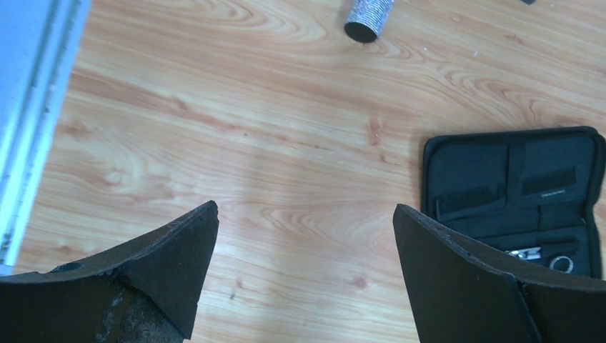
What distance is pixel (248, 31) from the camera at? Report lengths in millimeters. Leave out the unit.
334
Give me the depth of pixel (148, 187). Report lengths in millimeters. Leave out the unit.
317
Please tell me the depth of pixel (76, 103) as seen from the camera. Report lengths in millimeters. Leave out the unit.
309
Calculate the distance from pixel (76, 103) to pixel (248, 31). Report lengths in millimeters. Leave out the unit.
191
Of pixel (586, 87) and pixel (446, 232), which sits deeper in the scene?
pixel (586, 87)
